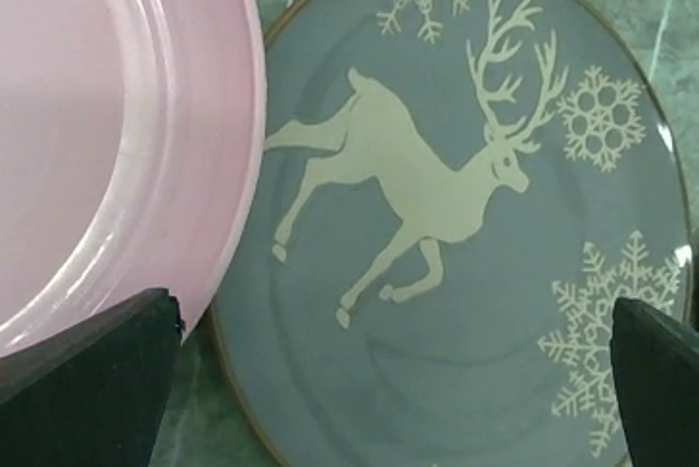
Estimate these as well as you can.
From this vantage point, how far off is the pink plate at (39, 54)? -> About 18.4 centimetres.
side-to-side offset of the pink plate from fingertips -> 9.0 centimetres to the left.
